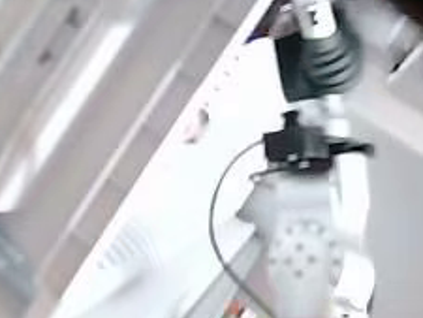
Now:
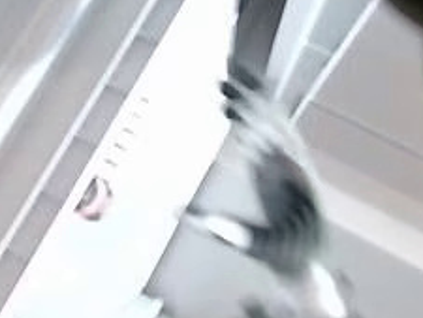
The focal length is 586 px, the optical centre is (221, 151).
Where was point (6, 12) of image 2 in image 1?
out of view
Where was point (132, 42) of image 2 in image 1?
out of view
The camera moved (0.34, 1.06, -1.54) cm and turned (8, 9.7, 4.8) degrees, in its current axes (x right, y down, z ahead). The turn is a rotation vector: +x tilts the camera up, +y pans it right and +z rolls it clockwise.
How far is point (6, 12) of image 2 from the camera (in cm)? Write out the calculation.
In image 1: out of view, so can't triangulate
Depth ≈ 32.2 cm
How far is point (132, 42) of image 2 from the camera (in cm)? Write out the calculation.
In image 1: out of view, so can't triangulate
Depth ≈ 31.5 cm
